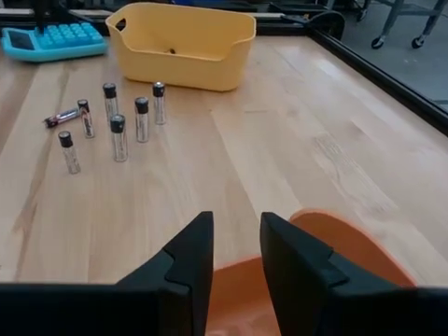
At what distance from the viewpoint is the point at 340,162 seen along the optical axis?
0.336 m

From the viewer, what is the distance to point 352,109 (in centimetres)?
43.4

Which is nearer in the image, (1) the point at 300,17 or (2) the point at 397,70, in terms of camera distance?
(1) the point at 300,17

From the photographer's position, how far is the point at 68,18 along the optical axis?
525 mm

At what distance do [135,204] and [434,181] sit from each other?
1.012 ft

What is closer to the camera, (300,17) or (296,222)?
(296,222)

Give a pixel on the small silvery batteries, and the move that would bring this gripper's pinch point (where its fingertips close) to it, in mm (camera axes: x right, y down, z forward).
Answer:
[116,126], offset (-104, -57, 164)

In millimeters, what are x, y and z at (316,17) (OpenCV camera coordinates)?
(198, -322, 653)

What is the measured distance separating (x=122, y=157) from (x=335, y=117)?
0.926ft

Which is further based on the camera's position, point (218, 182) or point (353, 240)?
point (218, 182)

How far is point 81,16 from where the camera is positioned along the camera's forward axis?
21.34 inches

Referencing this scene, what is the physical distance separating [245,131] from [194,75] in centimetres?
11.9

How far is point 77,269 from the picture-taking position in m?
0.209

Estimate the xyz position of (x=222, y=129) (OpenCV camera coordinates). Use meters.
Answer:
(-0.002, -0.046, 0.363)

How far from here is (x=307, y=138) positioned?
0.365m

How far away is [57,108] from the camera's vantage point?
1.188ft

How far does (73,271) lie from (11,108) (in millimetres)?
255

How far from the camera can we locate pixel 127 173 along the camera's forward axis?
11.33 inches
